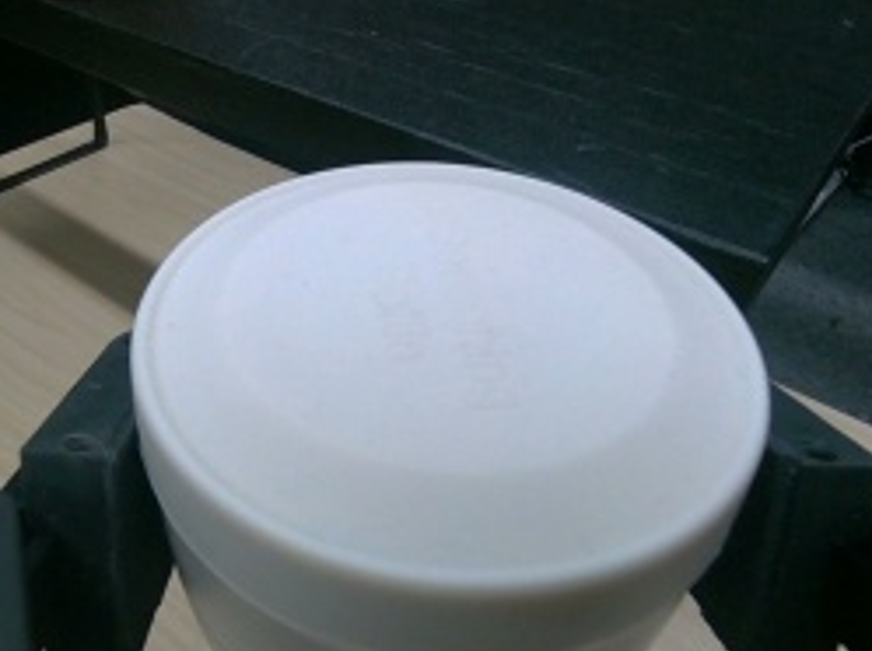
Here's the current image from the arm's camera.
Operator: Would the wide white round lid near (446, 376) make it through a 2.8 cm-wide passage? Write 1 for yes and 0 for no.
Robot: 0
Operator: Along the viewing direction, how far away is the wide white round lid near (446, 376)? Tell me briefly.
Robot: 7 cm.
